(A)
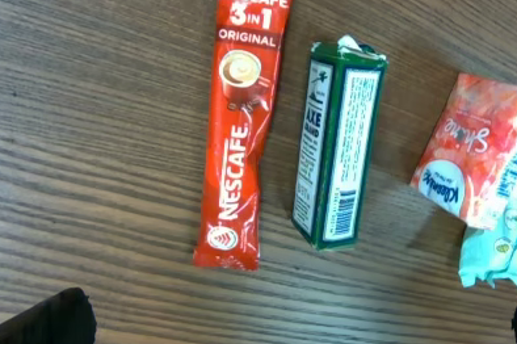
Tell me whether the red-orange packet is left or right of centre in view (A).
right
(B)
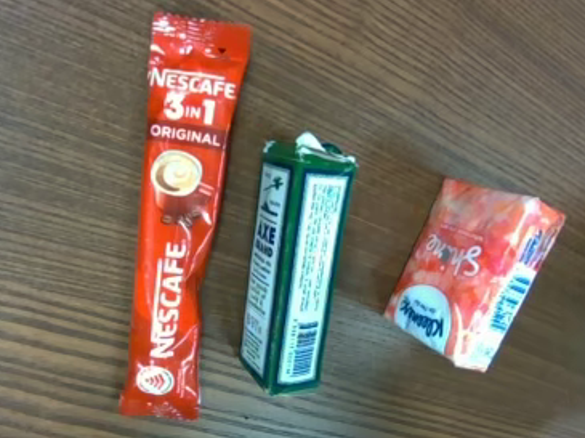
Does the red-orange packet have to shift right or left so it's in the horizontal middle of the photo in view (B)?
right
